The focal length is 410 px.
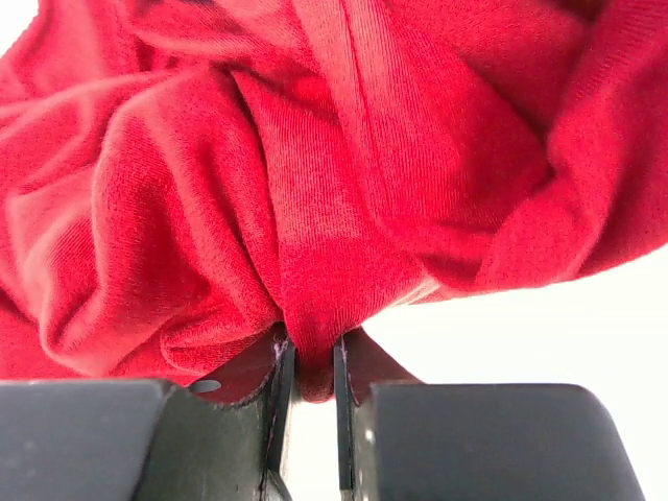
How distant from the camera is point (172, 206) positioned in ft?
0.38

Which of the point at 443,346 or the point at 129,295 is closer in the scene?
the point at 129,295

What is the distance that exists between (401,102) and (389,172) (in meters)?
0.02

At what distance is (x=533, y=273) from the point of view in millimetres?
109

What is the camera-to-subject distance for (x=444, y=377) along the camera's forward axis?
22.2 centimetres

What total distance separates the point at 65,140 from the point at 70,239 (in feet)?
0.13

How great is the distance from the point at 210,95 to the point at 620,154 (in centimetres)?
11.2

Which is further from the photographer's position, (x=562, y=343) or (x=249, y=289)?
(x=562, y=343)

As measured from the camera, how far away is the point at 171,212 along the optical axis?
0.380 ft

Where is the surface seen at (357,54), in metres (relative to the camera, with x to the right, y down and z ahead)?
(0.005, -0.050, 0.104)

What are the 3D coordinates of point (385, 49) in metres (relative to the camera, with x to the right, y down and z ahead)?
(0.012, -0.051, 0.103)

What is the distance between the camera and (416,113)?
0.11 m

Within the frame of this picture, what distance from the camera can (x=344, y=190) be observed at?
111 mm

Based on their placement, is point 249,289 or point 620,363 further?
point 620,363

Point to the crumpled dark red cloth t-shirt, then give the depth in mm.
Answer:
(158, 187), 113 mm

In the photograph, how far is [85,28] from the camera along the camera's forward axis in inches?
5.91

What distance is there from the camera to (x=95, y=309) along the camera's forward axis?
0.11 m

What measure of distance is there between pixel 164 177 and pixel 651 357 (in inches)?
10.36
